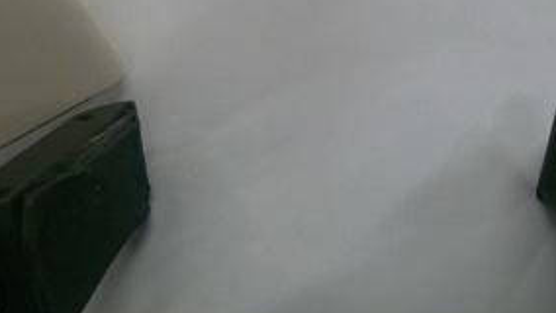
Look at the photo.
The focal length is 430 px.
### Tell me how far into the scene the spot at (494, 102) sits, measured from the camera.
[A] 0.104 m [B] 0.073 m [C] 0.052 m [D] 0.148 m
A

### For this image, determine the depth of the spot at (116, 81).
[A] 0.060 m [B] 0.109 m
B

### Does the gap between the lens and the spot at (36, 38) exceed 0.043 m?
[A] No [B] Yes
B

### Could you tell me how far apart the spot at (57, 75) and the spot at (36, 38) really are?
0.011 m

### Using depth, how far is the spot at (85, 188) from the spot at (243, 83)?
[A] 0.035 m [B] 0.050 m
B

### Which one's further back, the spot at (85, 188) or the spot at (243, 83)?
[A] the spot at (243, 83) [B] the spot at (85, 188)
A

### Is it more than 0.05 m from the camera to the spot at (425, 276)?
[A] Yes [B] No
A

